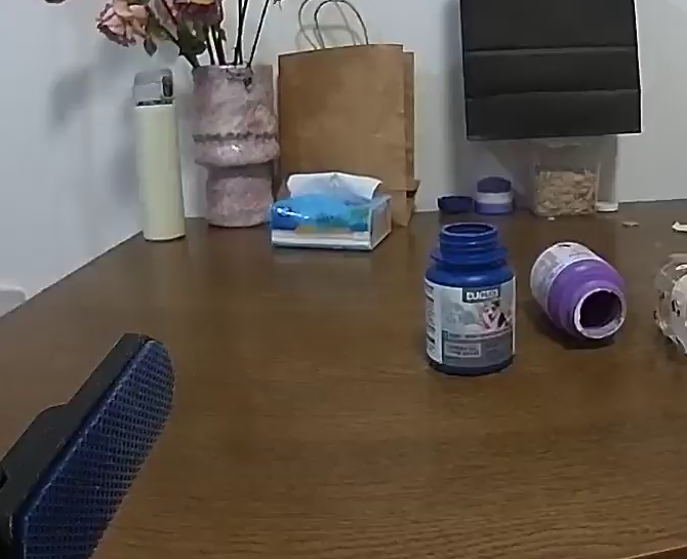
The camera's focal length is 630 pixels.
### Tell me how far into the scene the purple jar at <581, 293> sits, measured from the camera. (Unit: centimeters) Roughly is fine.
43 cm

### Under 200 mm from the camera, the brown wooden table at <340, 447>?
no

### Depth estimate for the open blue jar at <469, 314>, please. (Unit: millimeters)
415 mm

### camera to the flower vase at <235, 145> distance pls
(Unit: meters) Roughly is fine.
0.89 m

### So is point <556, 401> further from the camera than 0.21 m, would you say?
yes

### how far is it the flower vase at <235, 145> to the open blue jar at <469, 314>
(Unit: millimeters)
574 mm

